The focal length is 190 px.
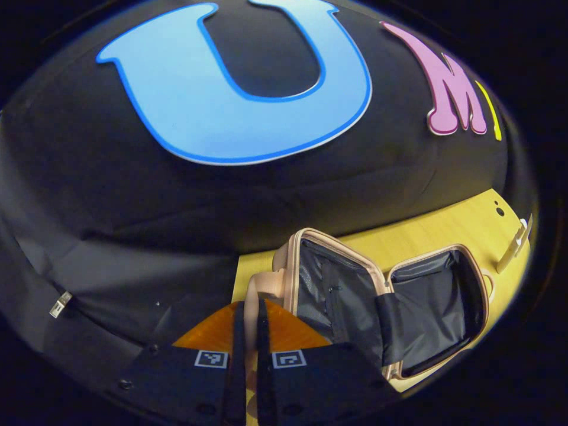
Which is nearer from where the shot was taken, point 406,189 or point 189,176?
point 189,176

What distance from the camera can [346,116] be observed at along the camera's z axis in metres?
0.191

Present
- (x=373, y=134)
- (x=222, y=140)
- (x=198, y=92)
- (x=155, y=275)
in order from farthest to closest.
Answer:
(x=155, y=275), (x=373, y=134), (x=222, y=140), (x=198, y=92)

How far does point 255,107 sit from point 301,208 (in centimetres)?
20.2

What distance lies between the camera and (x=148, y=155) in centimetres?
18.1

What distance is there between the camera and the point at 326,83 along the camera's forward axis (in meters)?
0.158

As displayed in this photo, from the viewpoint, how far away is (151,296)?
367 mm

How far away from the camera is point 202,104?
0.500ft

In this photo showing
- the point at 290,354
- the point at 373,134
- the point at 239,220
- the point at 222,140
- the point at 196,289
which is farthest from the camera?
the point at 196,289

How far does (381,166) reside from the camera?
267 mm

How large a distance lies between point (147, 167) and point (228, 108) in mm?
133

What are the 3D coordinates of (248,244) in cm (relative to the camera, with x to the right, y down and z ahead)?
(-8.1, 8.1, 43.0)

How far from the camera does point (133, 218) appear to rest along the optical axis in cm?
25.3

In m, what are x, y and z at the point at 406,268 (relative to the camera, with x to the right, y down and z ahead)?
(0.266, 0.129, 0.327)

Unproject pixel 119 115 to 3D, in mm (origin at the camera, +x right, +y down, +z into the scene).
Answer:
(-184, -136, 130)

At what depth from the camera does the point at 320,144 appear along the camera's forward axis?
0.692 ft

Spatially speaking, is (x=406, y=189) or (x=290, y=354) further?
(x=406, y=189)

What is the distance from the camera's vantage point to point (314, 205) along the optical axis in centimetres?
32.3

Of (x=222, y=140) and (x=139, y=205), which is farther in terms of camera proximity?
(x=139, y=205)

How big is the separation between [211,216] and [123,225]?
176 mm

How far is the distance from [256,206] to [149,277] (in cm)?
34.3

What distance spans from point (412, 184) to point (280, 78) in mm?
331
